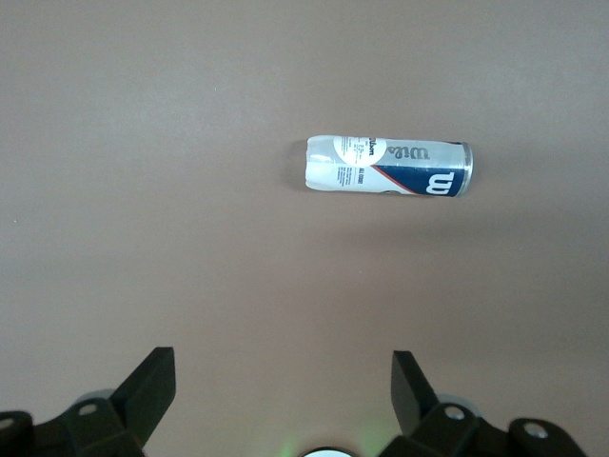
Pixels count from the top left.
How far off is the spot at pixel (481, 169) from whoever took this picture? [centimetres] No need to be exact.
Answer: 55cm
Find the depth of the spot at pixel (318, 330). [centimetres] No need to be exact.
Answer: 62cm
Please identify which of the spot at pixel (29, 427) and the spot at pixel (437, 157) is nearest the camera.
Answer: the spot at pixel (29, 427)
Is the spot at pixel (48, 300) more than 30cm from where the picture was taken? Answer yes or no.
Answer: yes
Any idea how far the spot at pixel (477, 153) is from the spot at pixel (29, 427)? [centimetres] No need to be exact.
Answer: 57cm
